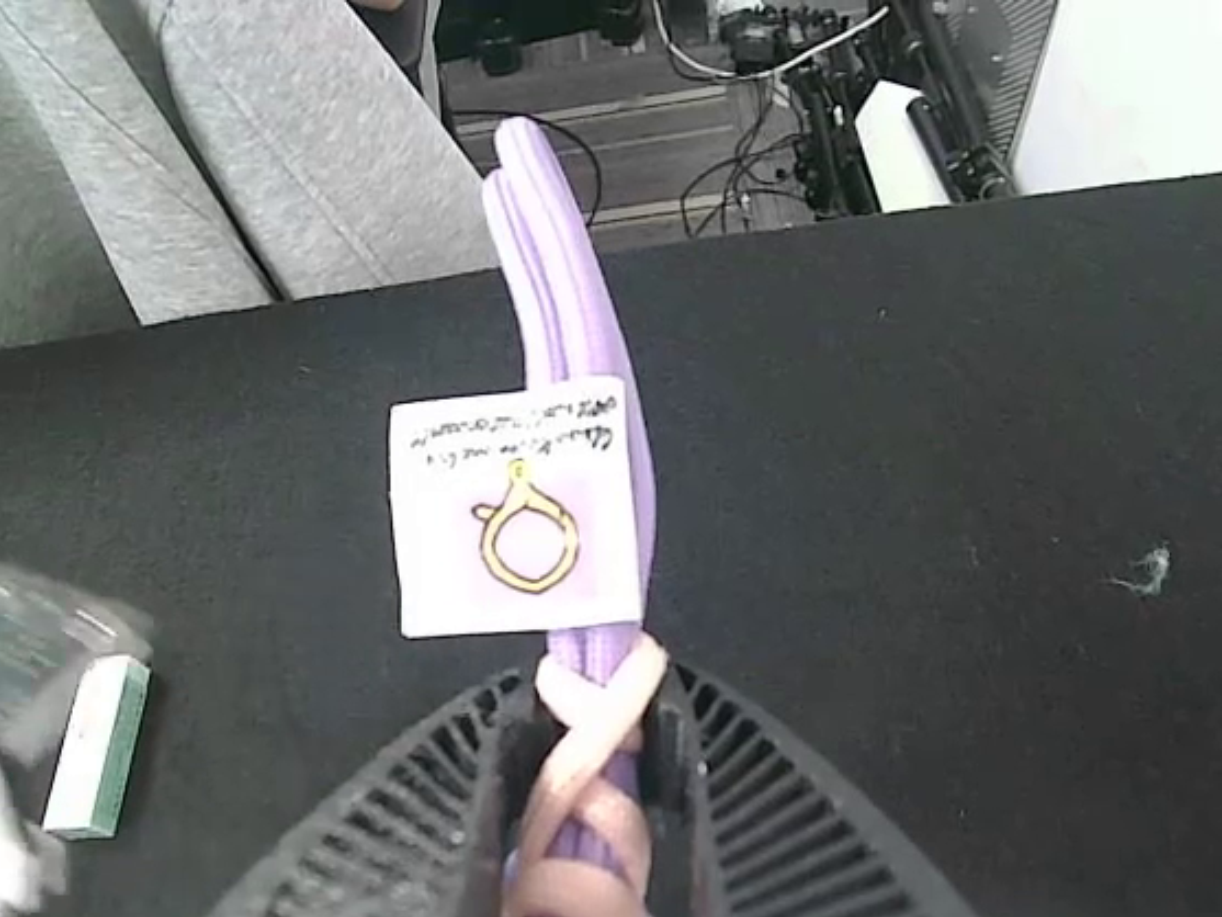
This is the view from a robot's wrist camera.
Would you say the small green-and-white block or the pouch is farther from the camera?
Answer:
The more distant is the small green-and-white block.
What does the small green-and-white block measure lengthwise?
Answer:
around 6.1 cm
